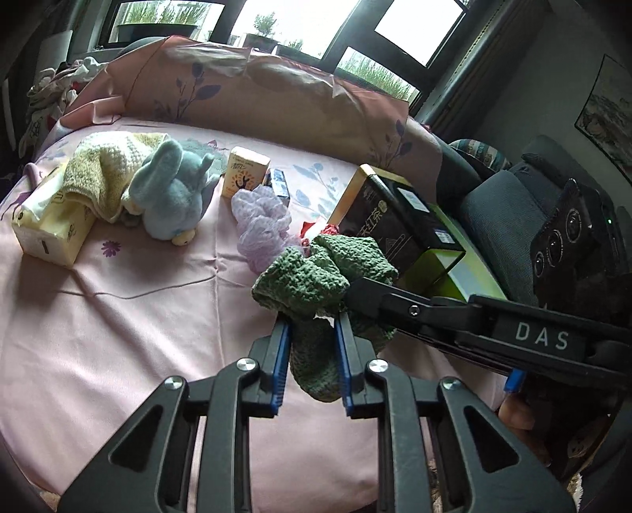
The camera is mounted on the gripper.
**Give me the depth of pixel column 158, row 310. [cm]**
about 18.1 centimetres

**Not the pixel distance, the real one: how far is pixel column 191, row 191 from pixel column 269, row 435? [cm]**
about 23.6 centimetres

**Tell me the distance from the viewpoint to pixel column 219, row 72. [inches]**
about 15.9 inches

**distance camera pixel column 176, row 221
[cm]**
about 20.9 centimetres

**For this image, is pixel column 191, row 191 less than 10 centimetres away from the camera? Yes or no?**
no

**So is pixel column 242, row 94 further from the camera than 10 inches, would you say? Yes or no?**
yes

